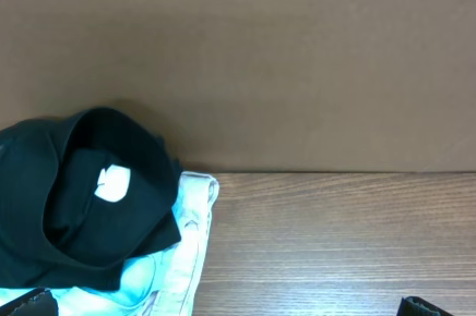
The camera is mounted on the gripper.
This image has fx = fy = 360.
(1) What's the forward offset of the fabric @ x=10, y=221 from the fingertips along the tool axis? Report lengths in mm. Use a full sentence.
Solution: Projected onto the approach axis, the distance from the fingertips to the fabric @ x=10, y=221 comes to 159 millimetres.
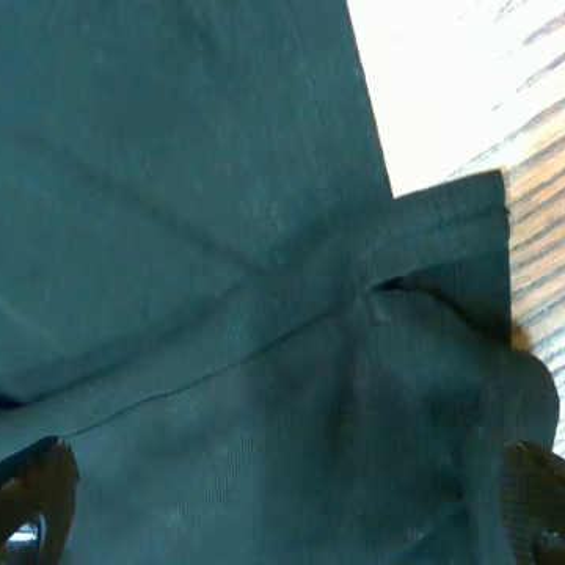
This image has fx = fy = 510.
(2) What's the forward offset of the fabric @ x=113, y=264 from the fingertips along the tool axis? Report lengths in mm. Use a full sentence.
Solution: Projected onto the approach axis, the distance from the fingertips to the fabric @ x=113, y=264 comes to 103 millimetres.
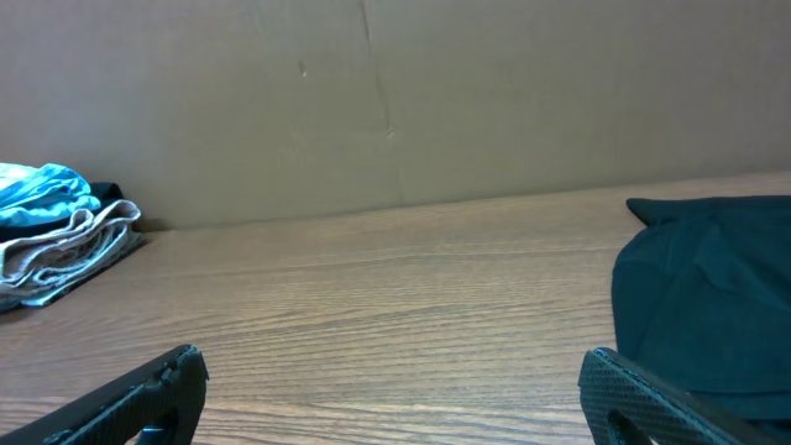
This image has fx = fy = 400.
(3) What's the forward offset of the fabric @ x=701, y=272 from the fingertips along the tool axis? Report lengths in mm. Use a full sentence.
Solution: Projected onto the approach axis, the distance from the fingertips to the fabric @ x=701, y=272 comes to 237 millimetres.
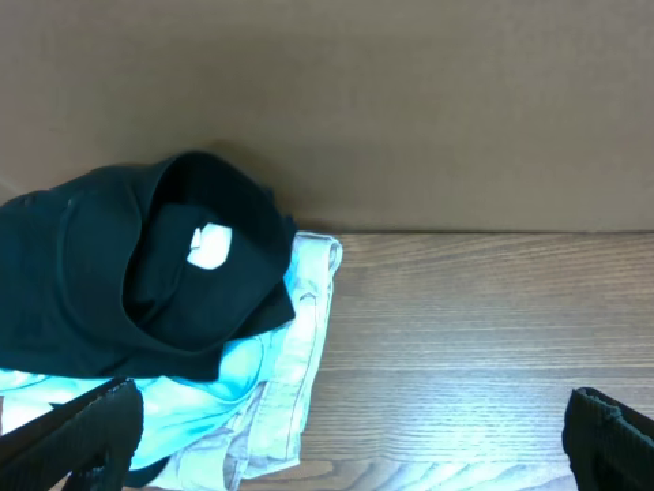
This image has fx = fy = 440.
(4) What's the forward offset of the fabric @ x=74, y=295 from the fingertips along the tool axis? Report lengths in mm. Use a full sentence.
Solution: Projected onto the approach axis, the distance from the fingertips to the fabric @ x=74, y=295 comes to 159 millimetres.
